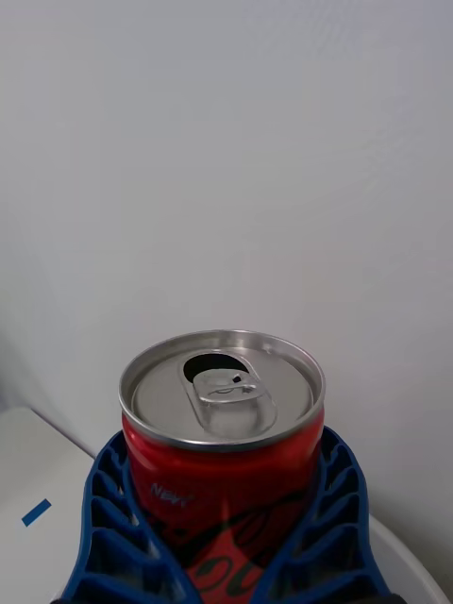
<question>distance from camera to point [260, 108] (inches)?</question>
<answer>7.5 inches.</answer>
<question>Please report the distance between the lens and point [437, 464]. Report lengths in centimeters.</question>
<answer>22.5 centimeters.</answer>
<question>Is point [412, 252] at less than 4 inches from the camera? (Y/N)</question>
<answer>N.</answer>
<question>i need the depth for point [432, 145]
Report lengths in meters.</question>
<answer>0.158 meters.</answer>
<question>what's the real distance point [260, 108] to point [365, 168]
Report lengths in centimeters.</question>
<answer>6.3 centimeters.</answer>
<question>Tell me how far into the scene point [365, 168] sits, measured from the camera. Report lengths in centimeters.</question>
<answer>17.6 centimeters.</answer>
